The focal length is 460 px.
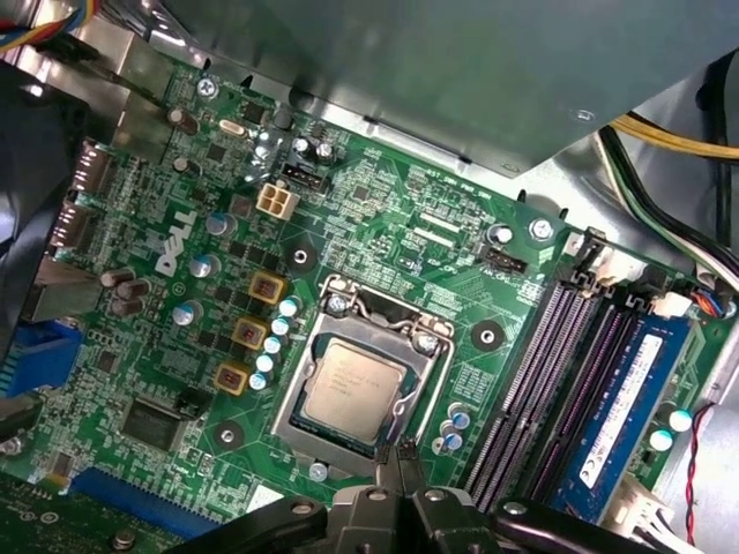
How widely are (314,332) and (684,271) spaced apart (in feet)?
0.46

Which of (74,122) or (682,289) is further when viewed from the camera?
(682,289)

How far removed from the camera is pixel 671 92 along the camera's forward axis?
0.17 meters

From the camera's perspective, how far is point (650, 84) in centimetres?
7.8

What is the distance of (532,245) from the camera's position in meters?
0.17

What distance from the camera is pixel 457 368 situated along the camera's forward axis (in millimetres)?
172

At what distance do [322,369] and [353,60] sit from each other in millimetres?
103

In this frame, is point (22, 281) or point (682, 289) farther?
point (682, 289)

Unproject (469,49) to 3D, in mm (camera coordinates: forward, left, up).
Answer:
(92, -20, 48)

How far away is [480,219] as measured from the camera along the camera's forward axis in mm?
168

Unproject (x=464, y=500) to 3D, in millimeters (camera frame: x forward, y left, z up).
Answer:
(104, -22, -50)

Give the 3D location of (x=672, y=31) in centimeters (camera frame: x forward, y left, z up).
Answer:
(6.4, -4.3, 3.5)

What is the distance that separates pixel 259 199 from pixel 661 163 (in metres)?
0.15

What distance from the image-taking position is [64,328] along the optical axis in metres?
0.17

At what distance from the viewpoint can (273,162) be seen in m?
0.17

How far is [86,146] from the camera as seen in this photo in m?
0.17

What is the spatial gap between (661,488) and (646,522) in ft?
0.12

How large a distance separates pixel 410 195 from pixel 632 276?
82mm

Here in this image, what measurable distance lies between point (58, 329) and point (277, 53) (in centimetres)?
13.0

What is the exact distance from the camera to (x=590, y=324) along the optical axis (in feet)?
0.54

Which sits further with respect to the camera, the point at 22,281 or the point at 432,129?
the point at 432,129
